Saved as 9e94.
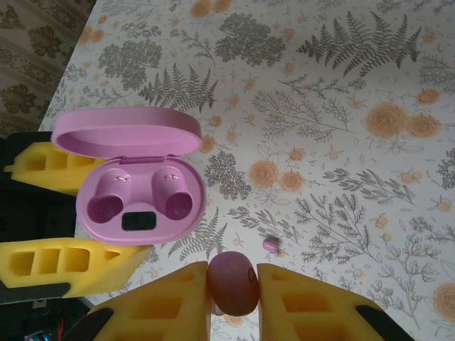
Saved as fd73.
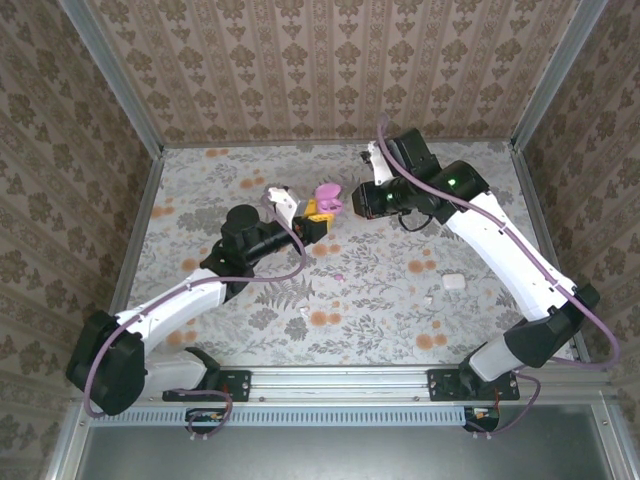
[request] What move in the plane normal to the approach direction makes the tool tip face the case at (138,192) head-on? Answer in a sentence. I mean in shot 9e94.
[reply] 1.7 inches left and 0.4 inches up should do it.
